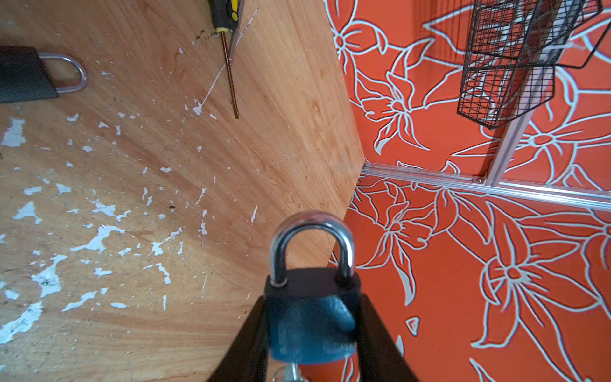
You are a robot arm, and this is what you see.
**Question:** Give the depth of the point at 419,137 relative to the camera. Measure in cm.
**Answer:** 65.9 cm.

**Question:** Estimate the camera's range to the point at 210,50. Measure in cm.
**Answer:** 26.3 cm.

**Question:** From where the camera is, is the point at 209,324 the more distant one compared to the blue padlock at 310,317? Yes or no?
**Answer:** Yes.

